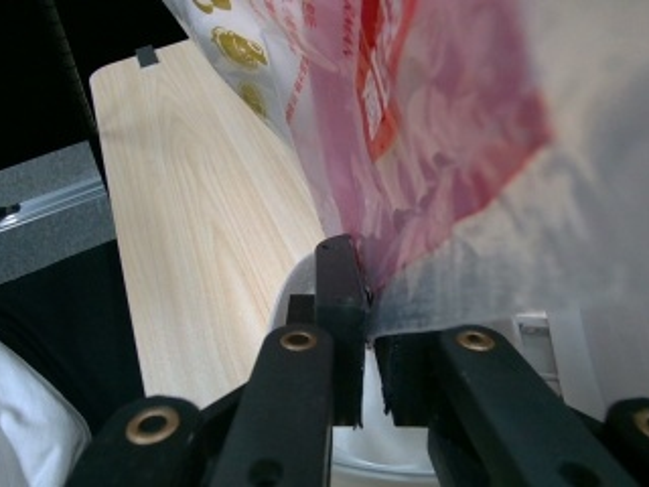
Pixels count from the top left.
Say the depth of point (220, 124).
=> The camera is 39.2 centimetres from point (220, 124).
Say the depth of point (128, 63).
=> The camera is 49.0 centimetres from point (128, 63).
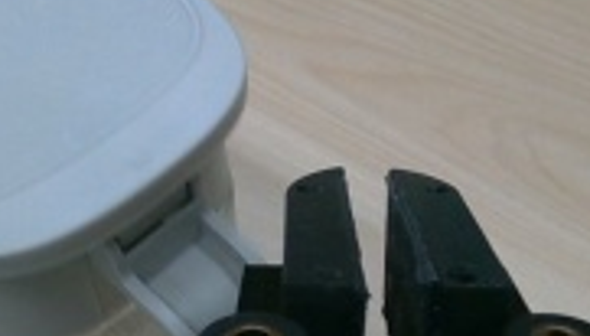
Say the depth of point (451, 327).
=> The camera is 7.7 centimetres from point (451, 327).
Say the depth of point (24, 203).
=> The camera is 11.1 centimetres from point (24, 203).
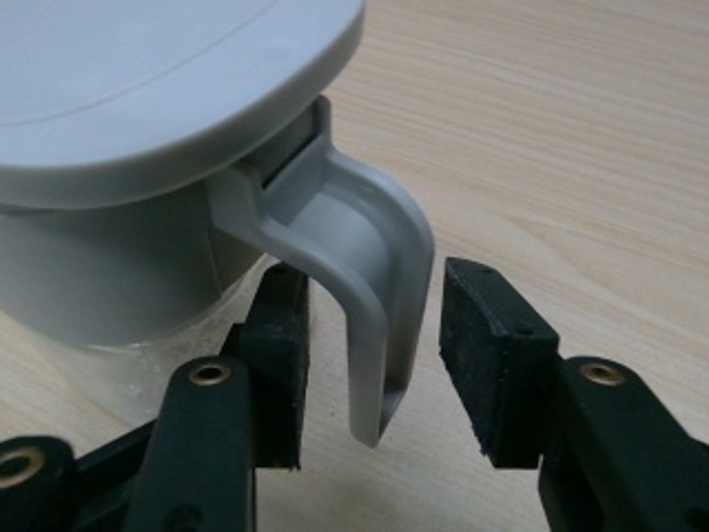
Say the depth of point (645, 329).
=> The camera is 17.7 centimetres from point (645, 329).
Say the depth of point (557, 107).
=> The camera is 25.5 centimetres from point (557, 107).
